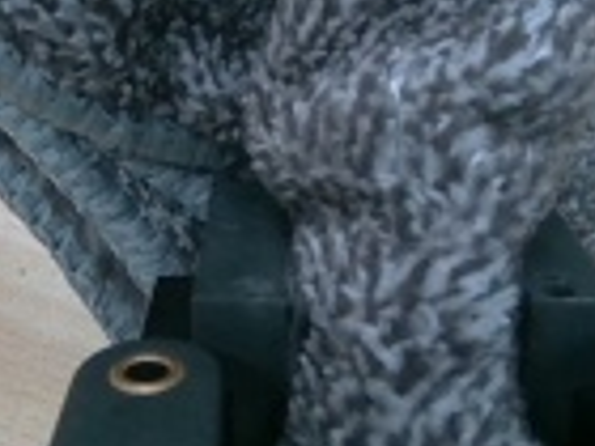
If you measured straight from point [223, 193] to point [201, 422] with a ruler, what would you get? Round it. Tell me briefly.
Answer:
Roughly 3 centimetres in a straight line.
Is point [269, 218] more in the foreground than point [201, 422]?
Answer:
nope
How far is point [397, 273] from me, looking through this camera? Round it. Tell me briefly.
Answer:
It's roughly 8 centimetres from the lens.
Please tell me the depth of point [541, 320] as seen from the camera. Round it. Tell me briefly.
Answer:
Roughly 8 centimetres from the viewpoint.
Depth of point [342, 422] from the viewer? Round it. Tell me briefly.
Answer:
Close to 7 centimetres.
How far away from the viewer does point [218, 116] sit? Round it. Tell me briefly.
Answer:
Point [218, 116] sits about 9 centimetres away.
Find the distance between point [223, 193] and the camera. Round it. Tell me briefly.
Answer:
Roughly 9 centimetres.
